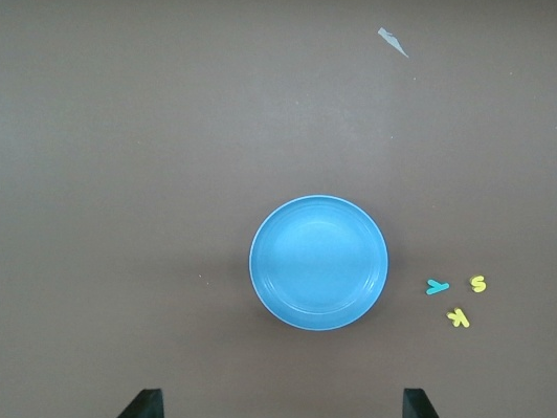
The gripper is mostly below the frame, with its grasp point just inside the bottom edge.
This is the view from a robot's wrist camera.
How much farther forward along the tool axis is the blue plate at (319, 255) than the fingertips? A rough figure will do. About 44 cm.
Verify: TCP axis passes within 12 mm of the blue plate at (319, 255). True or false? False.
